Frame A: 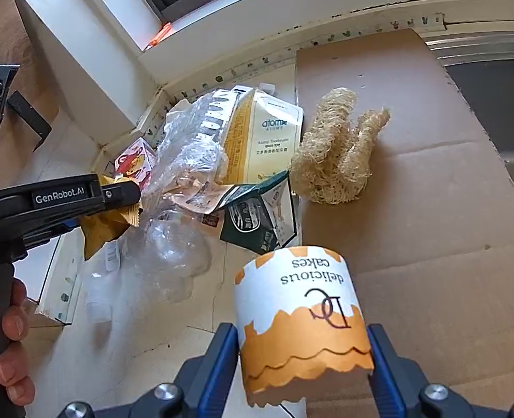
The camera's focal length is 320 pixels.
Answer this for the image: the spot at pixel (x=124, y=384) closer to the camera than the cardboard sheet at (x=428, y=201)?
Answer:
No.
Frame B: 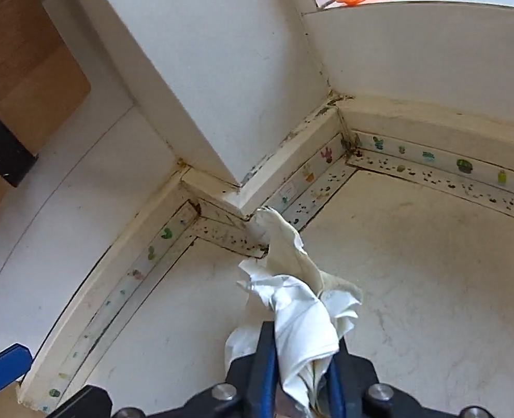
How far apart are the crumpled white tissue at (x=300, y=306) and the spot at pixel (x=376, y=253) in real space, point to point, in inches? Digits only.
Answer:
2.6
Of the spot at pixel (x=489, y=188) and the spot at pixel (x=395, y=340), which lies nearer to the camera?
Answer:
spot at pixel (x=395, y=340)
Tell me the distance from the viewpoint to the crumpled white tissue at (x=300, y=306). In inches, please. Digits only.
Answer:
4.6
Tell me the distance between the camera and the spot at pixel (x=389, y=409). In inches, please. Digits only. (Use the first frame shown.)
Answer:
2.7
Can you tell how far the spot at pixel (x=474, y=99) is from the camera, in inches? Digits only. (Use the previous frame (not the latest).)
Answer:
13.0
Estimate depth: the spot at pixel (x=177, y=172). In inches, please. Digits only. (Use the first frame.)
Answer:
9.8
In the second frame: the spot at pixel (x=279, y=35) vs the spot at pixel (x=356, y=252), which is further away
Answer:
spot at pixel (x=279, y=35)
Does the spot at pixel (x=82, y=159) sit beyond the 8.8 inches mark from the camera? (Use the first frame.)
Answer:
Yes.
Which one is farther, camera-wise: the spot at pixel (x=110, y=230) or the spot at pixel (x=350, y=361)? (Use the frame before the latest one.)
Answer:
spot at pixel (x=110, y=230)
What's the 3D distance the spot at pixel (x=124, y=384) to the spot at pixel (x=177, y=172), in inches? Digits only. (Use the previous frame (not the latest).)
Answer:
7.7
